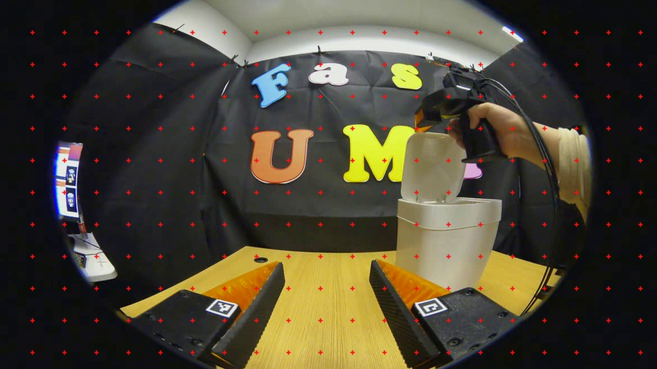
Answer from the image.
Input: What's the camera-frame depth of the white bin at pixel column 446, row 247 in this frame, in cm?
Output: approx. 22.6 cm
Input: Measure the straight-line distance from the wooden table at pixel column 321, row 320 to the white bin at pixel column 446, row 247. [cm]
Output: approx. 27.5 cm
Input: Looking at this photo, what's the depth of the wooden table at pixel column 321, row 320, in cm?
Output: approx. 25.1 cm
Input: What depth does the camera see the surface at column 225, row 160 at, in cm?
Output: approx. 81.4 cm
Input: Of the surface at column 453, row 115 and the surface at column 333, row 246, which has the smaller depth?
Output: the surface at column 453, row 115
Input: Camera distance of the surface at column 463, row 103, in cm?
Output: approx. 18.1 cm
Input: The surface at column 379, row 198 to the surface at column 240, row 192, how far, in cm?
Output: approx. 63.6 cm
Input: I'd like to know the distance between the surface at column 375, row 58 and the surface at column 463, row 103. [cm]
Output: approx. 101.6 cm
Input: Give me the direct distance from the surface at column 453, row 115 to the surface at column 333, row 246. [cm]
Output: approx. 66.9 cm
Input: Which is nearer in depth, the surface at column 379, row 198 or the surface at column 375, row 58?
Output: the surface at column 379, row 198
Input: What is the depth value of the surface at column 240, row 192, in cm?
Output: approx. 78.9 cm
